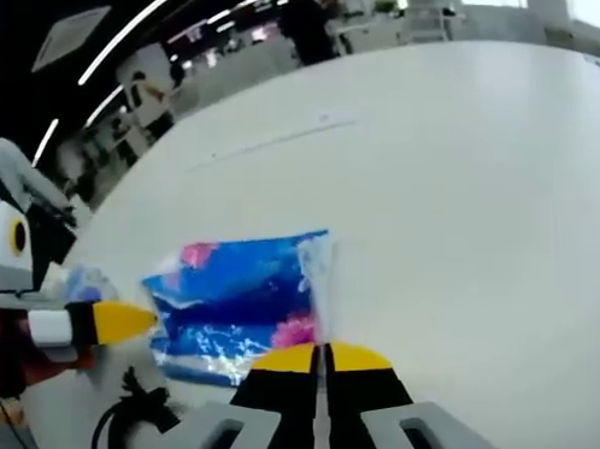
Depth of the surface at (x=137, y=55) from the viewer? A rough figure will do.
287 cm
How far away does the surface at (x=263, y=80) sit from the point where this was shot? A rough figure will do.
90 cm
camera to the surface at (x=476, y=341) distance pls
A rough figure will do.
10 cm
